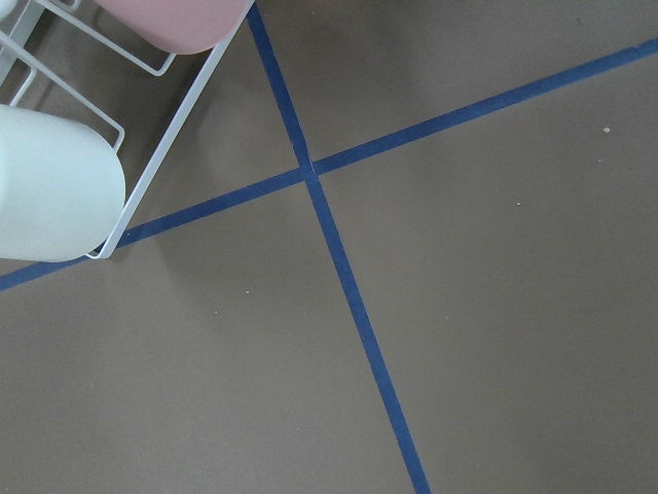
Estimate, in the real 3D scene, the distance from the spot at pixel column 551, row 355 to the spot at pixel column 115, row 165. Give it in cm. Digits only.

29.5

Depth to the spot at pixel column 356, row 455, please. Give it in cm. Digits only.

32.9

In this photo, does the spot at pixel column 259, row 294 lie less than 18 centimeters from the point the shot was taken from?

no

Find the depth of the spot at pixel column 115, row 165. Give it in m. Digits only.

0.245

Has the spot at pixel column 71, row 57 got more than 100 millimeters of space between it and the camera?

yes

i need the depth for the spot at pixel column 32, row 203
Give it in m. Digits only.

0.189

